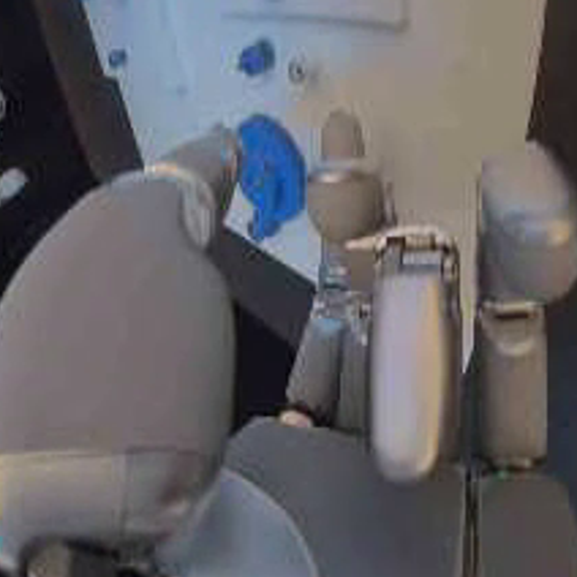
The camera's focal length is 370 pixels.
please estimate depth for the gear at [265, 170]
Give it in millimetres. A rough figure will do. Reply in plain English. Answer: From the lens, the gear at [265, 170] is about 224 millimetres away.
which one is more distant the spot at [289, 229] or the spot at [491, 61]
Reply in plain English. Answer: Comparing how far the spot at [289, 229] and the spot at [491, 61] are from the camera, the farther is the spot at [289, 229].
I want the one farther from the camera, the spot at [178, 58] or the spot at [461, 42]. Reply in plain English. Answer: Looking at the spot at [178, 58] and the spot at [461, 42], the one further back is the spot at [178, 58].
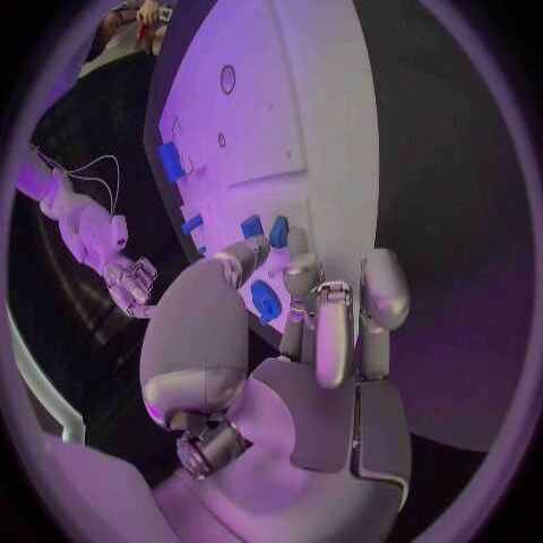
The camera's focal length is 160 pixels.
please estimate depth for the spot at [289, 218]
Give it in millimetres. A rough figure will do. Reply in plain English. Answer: From the lens, the spot at [289, 218] is about 137 millimetres away.
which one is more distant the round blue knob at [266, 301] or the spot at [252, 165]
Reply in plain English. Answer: Comparing how far the round blue knob at [266, 301] and the spot at [252, 165] are from the camera, the farther is the round blue knob at [266, 301].
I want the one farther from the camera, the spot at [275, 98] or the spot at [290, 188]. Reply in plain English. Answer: Looking at the spot at [275, 98] and the spot at [290, 188], the one further back is the spot at [290, 188].
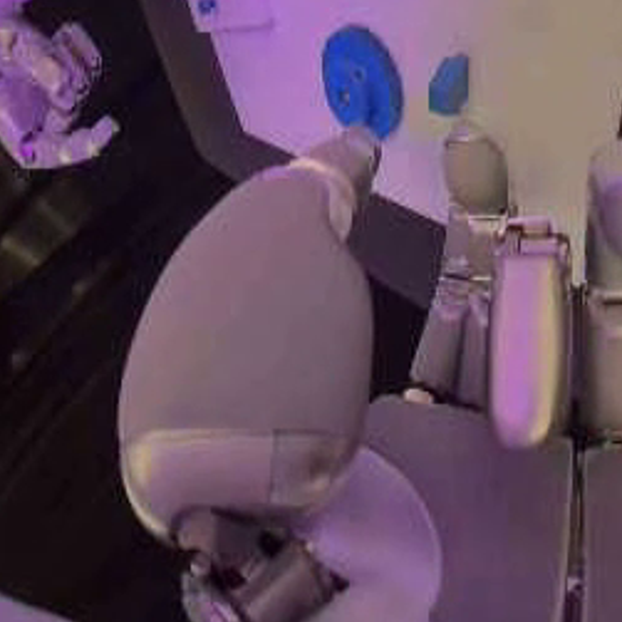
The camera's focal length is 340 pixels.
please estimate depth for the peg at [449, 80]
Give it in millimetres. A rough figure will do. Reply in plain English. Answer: From the lens, the peg at [449, 80] is about 124 millimetres away.
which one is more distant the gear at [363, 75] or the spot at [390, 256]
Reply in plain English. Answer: Comparing how far the gear at [363, 75] and the spot at [390, 256] are from the camera, the farther is the spot at [390, 256].
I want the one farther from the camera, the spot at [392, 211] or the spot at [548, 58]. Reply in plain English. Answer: Looking at the spot at [392, 211] and the spot at [548, 58], the one further back is the spot at [392, 211].
